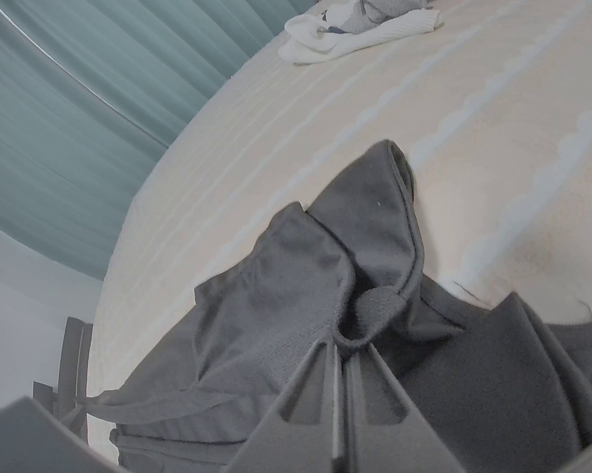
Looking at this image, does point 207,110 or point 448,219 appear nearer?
point 448,219

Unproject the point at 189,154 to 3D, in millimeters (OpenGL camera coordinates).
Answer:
(-318, 234, -629)

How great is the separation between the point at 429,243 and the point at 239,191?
23.7 centimetres

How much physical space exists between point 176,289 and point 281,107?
30.5 centimetres

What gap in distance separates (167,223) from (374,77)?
0.464 metres

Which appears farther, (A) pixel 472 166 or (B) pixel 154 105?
(B) pixel 154 105

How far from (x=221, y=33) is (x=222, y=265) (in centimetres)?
148.1

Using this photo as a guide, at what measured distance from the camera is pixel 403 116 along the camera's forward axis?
0.516 feet

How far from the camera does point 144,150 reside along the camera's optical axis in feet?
4.496

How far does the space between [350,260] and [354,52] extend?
1.038 ft

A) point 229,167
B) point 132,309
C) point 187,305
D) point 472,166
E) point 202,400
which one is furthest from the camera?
point 132,309

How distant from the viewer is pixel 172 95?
1.197 m

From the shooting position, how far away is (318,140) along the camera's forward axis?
0.220 m

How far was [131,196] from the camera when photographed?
1559 millimetres

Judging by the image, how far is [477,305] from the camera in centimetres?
8.5

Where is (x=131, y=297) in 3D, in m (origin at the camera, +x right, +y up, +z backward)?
(-0.377, -0.141, -0.468)

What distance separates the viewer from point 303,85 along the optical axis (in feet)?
1.025

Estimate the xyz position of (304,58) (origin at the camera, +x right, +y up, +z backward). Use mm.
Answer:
(4, 307, -331)

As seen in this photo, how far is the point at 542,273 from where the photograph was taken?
66 millimetres

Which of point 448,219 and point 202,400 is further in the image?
point 202,400

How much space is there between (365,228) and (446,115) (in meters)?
0.110

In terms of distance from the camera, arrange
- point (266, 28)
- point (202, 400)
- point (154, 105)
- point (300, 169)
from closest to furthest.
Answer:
1. point (202, 400)
2. point (300, 169)
3. point (266, 28)
4. point (154, 105)

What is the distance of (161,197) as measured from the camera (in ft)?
2.083
